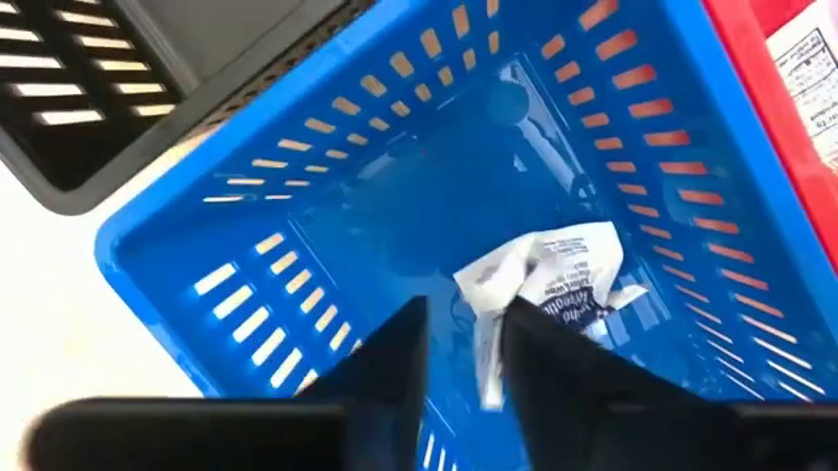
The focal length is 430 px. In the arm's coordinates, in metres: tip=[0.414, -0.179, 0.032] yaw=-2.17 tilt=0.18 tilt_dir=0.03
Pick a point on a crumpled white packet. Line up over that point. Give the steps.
Crumpled white packet: at (557, 274)
Where the gripper would land: (467, 287)
Error right in the image: about 0.025 m
Error up in the image: about 0.005 m
Image right, in the arm's axes = (cos(yaw), sin(yaw)) = (cos(-2.17), sin(-2.17)) = (-0.564, -0.826)
Image up, in the arm's axes = (-sin(yaw), cos(yaw)) = (0.826, -0.564)
Move = error right * image right + error up * image up = 0.025 * (-0.564, -0.826) + 0.005 * (0.826, -0.564) = (-0.010, -0.023) m
Goal = tip + move = (0.414, -0.179) + (-0.010, -0.023) = (0.404, -0.202) m
Length of the move = sqrt((-0.010)^2 + (-0.023)^2) = 0.025 m
Lined up before the move (within 0.02 m)? 0.025 >= 0.02, so no
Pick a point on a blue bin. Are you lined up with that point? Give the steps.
Blue bin: at (327, 224)
Where the gripper would land: (467, 287)
Error right in the image: about -0.044 m
Error up in the image: about 0.017 m
Image right, in the arm's axes = (cos(yaw), sin(yaw)) = (cos(-2.17), sin(-2.17)) = (-0.564, -0.826)
Image up, in the arm's axes = (-sin(yaw), cos(yaw)) = (0.826, -0.564)
Move = error right * image right + error up * image up = -0.044 * (-0.564, -0.826) + 0.017 * (0.826, -0.564) = (0.039, 0.027) m
Goal = tip + move = (0.414, -0.179) + (0.039, 0.027) = (0.453, -0.152) m
Length of the move = sqrt(0.039^2 + 0.027^2) = 0.047 m
Lined up (within 0.02 m)? 0.047 >= 0.02, so no
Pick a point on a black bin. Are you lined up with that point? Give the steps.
Black bin: at (79, 90)
Where the gripper would land: (467, 287)
Error right in the image: about -0.091 m
Error up in the image: about 0.054 m
Image right, in the arm's axes = (cos(yaw), sin(yaw)) = (cos(-2.17), sin(-2.17)) = (-0.564, -0.826)
Image up, in the arm's axes = (-sin(yaw), cos(yaw)) = (0.826, -0.564)
Move = error right * image right + error up * image up = -0.091 * (-0.564, -0.826) + 0.054 * (0.826, -0.564) = (0.096, 0.045) m
Goal = tip + move = (0.414, -0.179) + (0.096, 0.045) = (0.510, -0.134) m
Length of the move = sqrt(0.096^2 + 0.045^2) = 0.106 m
Lined up (within 0.02 m)? 0.106 >= 0.02, so no
